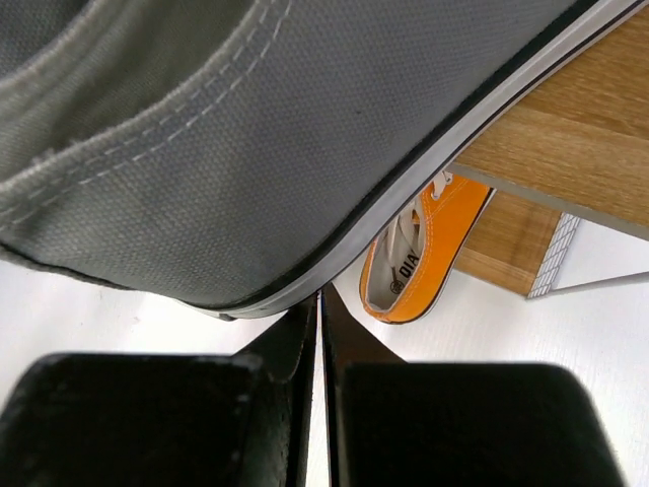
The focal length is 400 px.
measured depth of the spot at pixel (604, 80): 10.0 centimetres
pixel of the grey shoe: (255, 132)
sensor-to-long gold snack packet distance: Not in frame
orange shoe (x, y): (421, 253)
